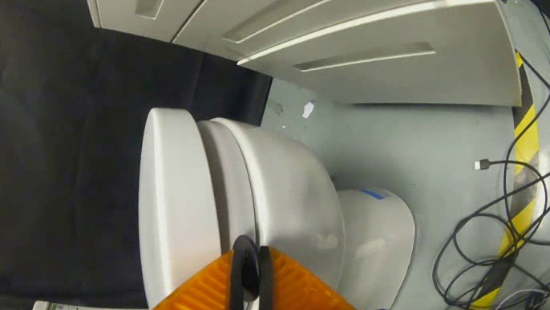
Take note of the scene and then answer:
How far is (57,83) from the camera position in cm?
60.3

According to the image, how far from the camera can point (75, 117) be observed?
674mm

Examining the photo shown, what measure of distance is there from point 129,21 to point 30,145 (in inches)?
28.25

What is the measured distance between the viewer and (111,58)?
0.691m

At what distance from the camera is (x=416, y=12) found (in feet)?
0.470

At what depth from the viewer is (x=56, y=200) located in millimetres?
685

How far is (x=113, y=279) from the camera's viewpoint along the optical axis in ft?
2.950

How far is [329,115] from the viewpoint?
1.970ft

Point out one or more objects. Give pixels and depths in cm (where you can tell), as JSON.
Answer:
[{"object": "yellow-and-black striped tape", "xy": [520, 170]}, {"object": "toilet lid", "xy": [167, 202]}, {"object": "pale grey floor", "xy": [412, 146], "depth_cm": 42.9}]

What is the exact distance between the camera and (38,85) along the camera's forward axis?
0.562m

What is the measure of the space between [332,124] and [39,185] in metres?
0.968

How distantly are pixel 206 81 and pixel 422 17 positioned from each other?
2.890 ft

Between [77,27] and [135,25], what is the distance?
0.619 metres

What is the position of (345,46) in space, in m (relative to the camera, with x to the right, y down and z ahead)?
(0.078, -0.132, 0.253)

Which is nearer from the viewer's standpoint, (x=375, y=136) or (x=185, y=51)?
(x=375, y=136)

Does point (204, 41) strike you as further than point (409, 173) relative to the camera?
No

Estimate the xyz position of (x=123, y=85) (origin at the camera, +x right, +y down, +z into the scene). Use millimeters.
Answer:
(-505, -267, 746)

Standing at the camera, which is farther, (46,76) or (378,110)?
(46,76)
